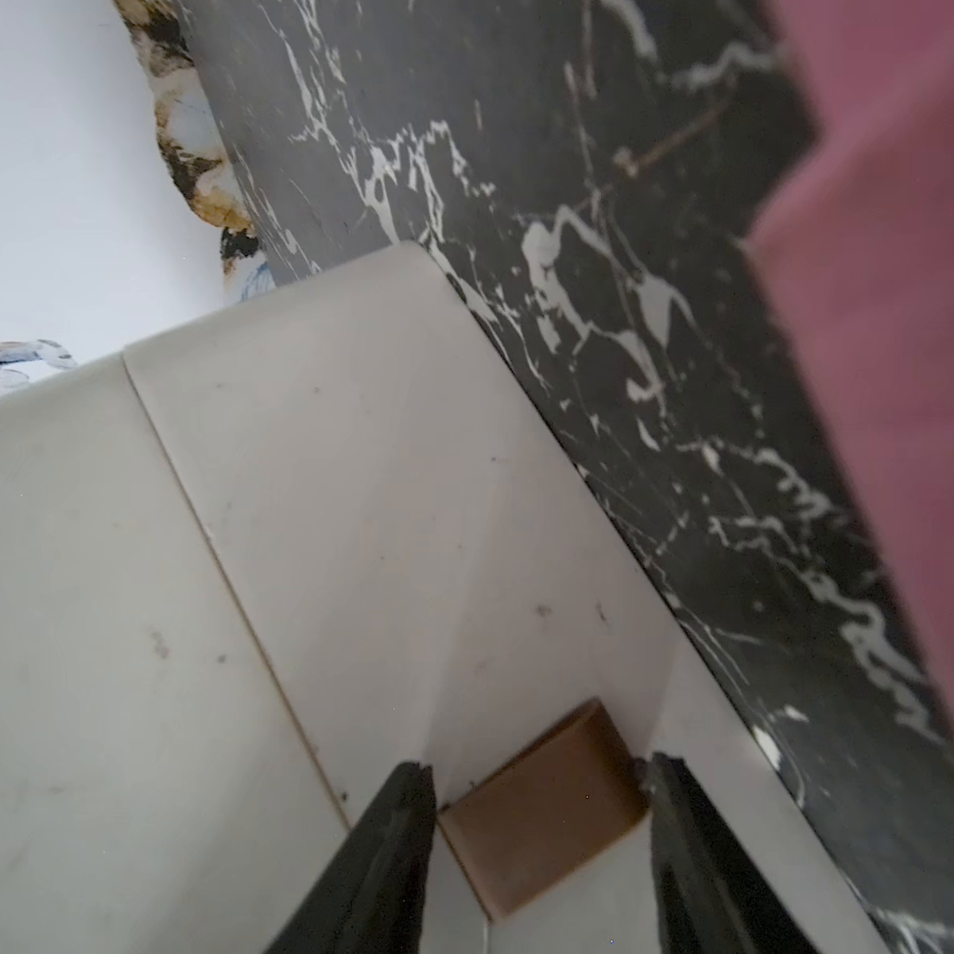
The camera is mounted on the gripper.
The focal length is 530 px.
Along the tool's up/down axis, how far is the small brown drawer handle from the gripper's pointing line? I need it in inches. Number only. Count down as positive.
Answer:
0.3
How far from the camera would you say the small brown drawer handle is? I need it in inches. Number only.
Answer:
4.0
